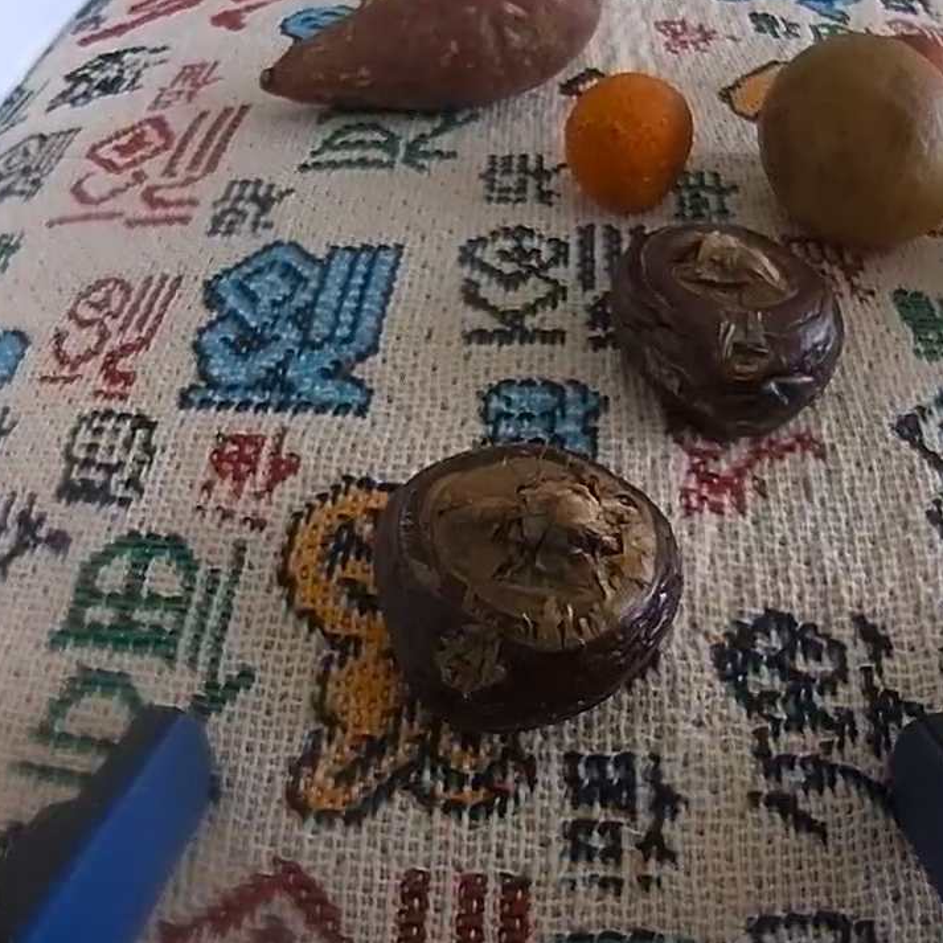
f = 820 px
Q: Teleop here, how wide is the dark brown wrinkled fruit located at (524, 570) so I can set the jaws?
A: About 4.1 cm across.
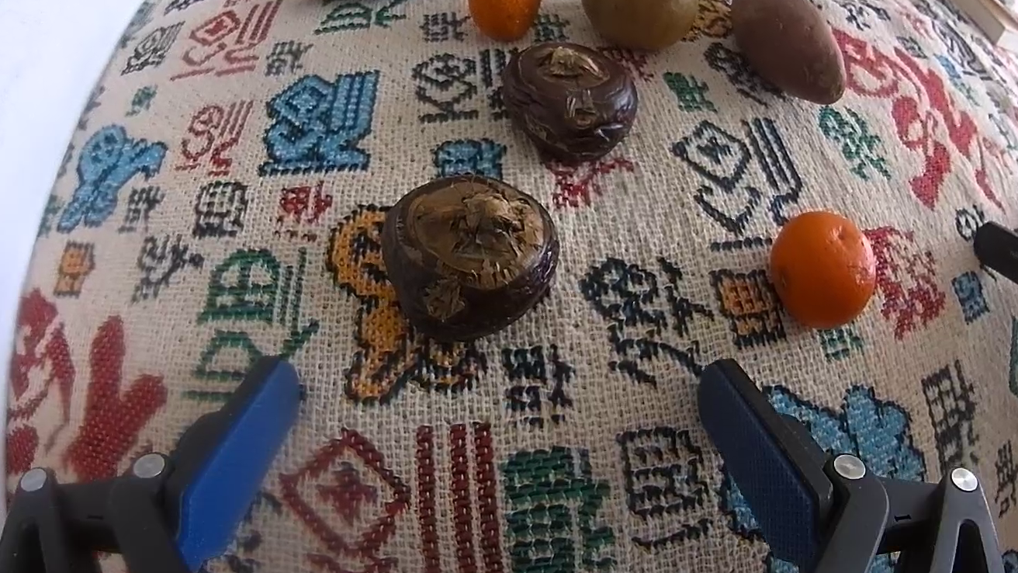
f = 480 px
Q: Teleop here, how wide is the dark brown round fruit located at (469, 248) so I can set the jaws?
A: About 4.0 cm across.
